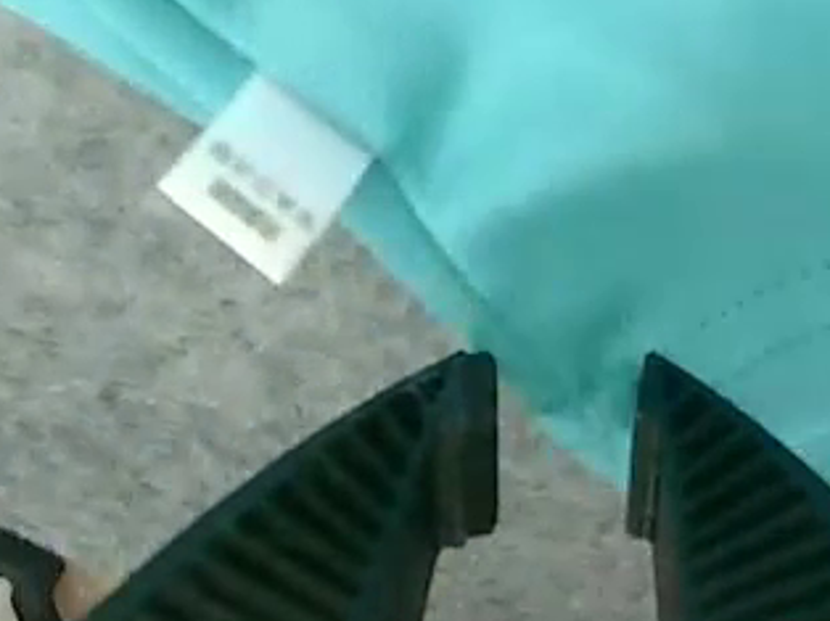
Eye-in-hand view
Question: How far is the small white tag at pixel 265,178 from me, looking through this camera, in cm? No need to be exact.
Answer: 13

